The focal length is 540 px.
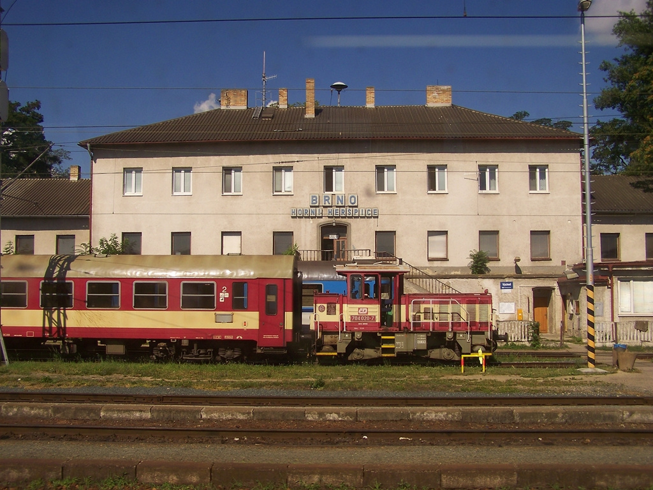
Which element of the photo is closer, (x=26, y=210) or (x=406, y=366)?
(x=406, y=366)

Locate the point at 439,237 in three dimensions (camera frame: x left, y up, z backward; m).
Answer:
(-6.32, 0.45, -30.09)

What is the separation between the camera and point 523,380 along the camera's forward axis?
1478 cm

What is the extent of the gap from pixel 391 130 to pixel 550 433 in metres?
23.6

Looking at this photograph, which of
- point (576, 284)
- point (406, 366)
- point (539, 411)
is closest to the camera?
point (539, 411)

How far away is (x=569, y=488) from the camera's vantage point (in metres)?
7.12

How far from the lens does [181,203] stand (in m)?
30.6

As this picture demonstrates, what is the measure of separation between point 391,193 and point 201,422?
21.8 meters

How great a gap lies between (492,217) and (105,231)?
72.1 ft

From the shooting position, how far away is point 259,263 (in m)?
18.1

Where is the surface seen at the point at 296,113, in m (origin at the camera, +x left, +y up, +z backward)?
(1.90, 8.43, -34.28)

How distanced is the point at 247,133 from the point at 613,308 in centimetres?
2139

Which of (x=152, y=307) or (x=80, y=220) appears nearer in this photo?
(x=152, y=307)

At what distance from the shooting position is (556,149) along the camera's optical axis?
3045 centimetres

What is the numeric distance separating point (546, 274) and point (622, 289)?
386cm

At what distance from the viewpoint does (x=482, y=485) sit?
283 inches

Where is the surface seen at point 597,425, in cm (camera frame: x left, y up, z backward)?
(-512, -341, -1011)

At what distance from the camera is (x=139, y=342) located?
18.4 meters

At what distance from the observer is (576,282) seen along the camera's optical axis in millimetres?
27297

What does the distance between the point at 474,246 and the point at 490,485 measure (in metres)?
23.7

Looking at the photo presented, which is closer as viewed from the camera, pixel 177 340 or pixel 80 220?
pixel 177 340

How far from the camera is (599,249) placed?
3247 centimetres

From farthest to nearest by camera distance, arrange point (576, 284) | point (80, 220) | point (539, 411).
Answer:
point (80, 220)
point (576, 284)
point (539, 411)
